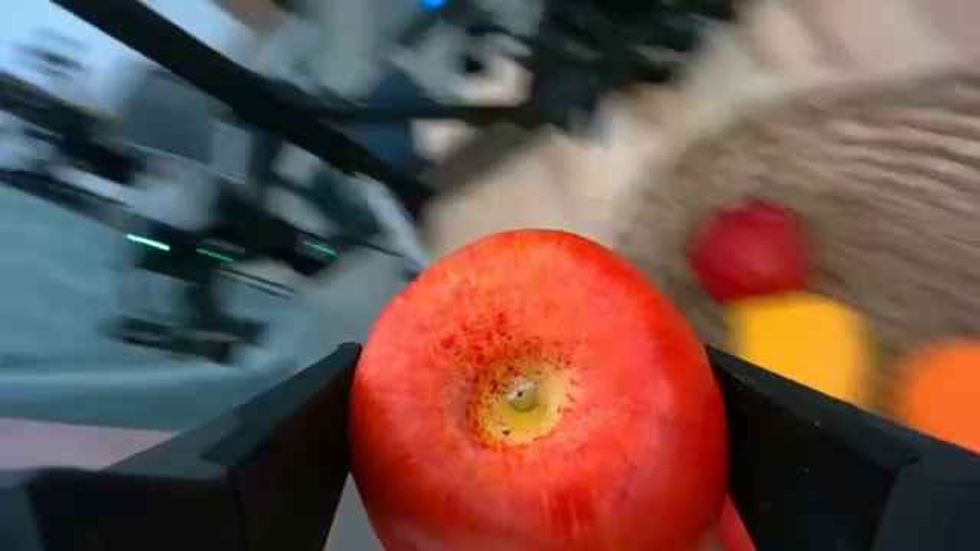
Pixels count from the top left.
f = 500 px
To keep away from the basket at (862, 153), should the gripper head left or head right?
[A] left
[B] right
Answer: A
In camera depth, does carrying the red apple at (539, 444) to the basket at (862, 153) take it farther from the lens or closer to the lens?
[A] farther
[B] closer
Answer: A
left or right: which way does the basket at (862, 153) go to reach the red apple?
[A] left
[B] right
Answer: A
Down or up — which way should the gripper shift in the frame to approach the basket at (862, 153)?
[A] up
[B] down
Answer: A
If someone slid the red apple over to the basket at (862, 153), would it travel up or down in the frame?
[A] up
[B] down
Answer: A
